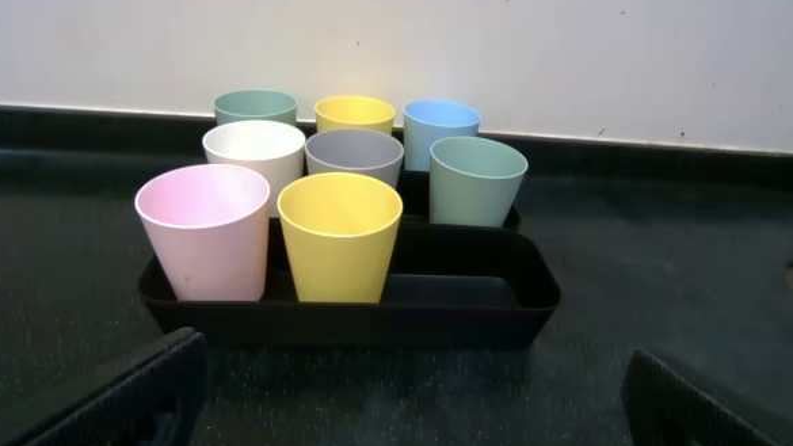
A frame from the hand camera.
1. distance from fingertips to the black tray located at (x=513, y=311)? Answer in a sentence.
The Euclidean distance from the gripper fingertips to the black tray located at (x=513, y=311) is 20.5 cm.
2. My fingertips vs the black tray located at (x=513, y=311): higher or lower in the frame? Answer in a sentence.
The fingertips are lower in the frame.
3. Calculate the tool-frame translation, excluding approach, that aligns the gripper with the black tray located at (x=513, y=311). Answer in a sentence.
To line the gripper up with the black tray located at (x=513, y=311) in its own frame, it should move 6.7 cm right and 10.0 cm down.
